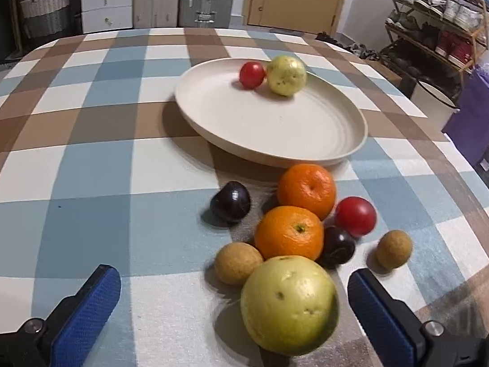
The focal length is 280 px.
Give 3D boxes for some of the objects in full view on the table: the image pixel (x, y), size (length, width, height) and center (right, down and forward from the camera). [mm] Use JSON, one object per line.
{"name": "dark purple round fruit", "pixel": [232, 202], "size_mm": [22, 20, 22], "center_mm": [-9, 16, 179]}

